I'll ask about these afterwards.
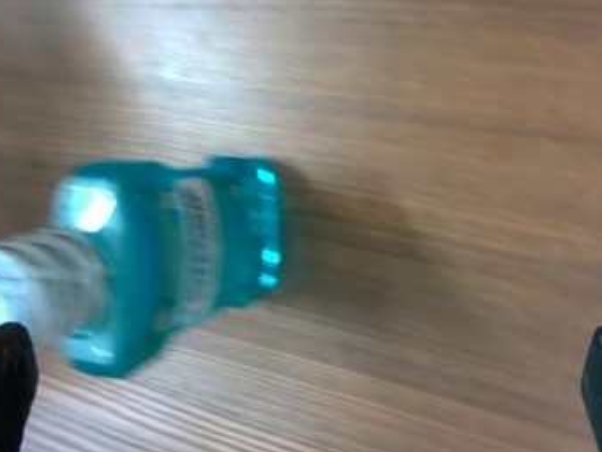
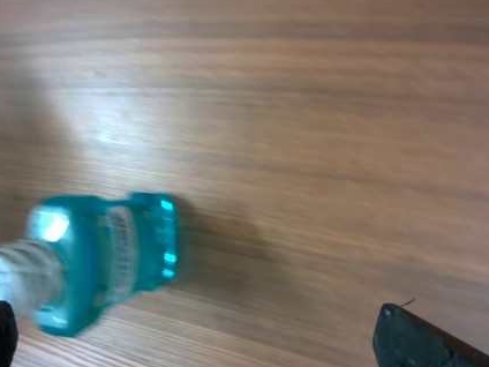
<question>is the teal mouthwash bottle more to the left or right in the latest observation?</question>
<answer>left</answer>
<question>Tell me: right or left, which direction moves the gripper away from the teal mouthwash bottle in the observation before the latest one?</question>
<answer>right</answer>
